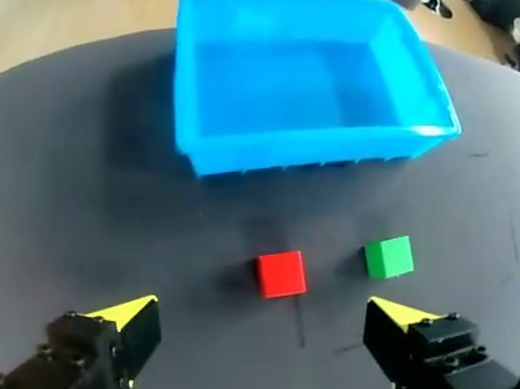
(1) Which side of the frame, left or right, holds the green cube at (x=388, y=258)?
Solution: Right
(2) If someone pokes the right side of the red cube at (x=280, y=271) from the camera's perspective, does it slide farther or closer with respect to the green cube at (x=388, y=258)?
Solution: Farther
